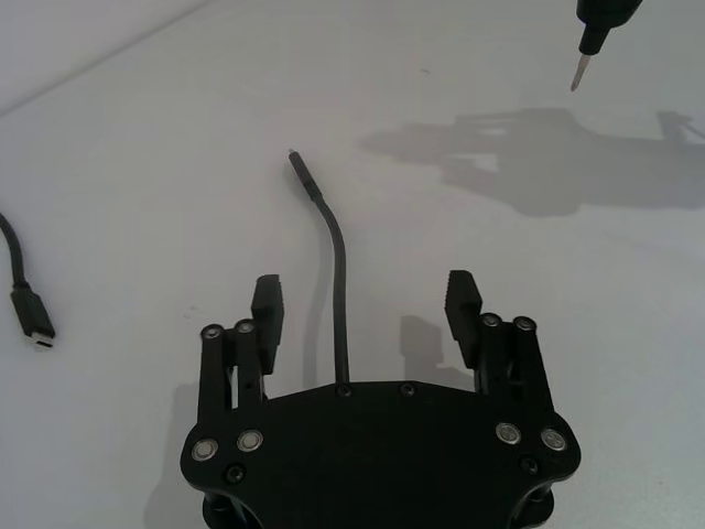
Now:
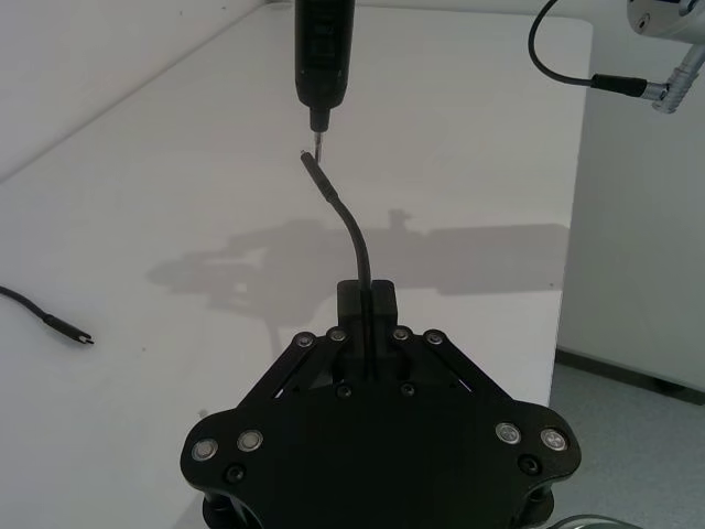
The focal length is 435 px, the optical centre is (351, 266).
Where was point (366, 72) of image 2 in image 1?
out of view
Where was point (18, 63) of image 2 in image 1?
out of view
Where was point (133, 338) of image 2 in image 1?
[193, 280]
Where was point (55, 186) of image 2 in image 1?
[121, 94]
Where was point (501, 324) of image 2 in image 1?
out of view
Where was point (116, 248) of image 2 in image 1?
[182, 167]
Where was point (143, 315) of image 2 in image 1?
[208, 252]
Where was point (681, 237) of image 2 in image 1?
out of view
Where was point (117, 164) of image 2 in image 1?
[192, 74]
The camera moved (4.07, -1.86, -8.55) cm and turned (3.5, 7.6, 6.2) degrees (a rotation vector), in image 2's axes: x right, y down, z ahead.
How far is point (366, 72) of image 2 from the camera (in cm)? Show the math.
Match in image 1: out of view, so can't triangulate
Estimated depth ≈ 52.7 cm
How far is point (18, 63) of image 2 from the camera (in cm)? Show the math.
Match in image 1: out of view, so can't triangulate
Estimated depth ≈ 40.6 cm
